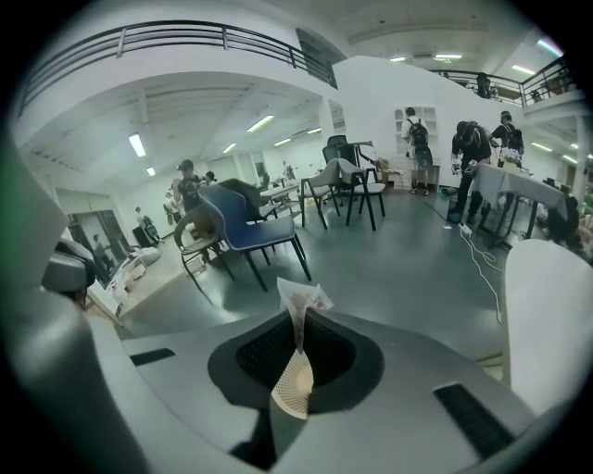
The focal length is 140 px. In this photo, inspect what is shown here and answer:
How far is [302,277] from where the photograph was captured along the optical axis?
1116 mm

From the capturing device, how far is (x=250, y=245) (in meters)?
0.817

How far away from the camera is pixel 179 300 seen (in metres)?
1.103

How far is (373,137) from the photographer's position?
2.893 meters

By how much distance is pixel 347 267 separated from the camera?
110.8cm

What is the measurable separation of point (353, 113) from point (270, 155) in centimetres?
320.2

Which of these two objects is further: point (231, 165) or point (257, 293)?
point (231, 165)

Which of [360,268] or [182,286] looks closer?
[360,268]

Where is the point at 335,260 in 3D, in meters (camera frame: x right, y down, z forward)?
(0.319, 0.196, 1.211)

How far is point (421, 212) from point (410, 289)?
153.7cm

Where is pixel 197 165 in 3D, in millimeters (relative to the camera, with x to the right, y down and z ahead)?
(-3989, -2875, 4410)

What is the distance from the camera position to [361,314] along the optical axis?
0.736 meters

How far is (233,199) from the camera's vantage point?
99.4 centimetres

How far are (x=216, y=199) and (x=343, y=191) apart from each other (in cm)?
258.5

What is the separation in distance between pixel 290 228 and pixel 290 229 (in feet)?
0.059

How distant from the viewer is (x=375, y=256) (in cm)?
113.0

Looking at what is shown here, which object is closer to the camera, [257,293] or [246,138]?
[257,293]

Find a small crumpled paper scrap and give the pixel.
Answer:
(300, 299)
